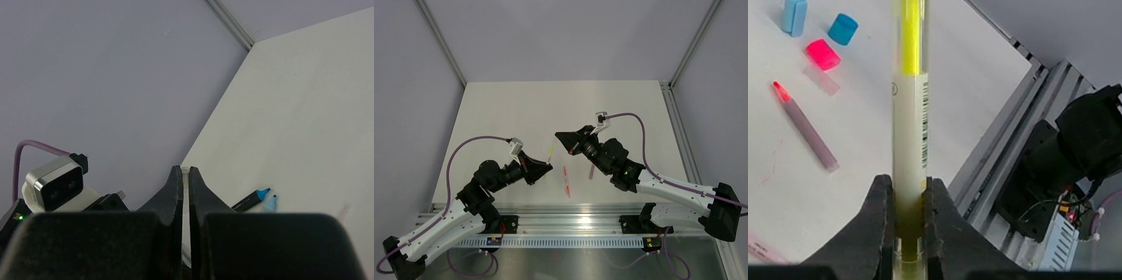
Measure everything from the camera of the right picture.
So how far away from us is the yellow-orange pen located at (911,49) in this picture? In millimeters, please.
roughly 110 mm
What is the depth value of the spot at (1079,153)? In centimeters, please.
roughly 48.9 cm
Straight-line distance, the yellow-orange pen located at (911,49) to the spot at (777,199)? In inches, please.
roughly 11.7 in
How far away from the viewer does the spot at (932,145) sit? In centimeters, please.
roughly 50.6 cm
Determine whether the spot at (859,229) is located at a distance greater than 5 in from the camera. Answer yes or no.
no
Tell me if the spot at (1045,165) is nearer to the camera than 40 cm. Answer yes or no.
no
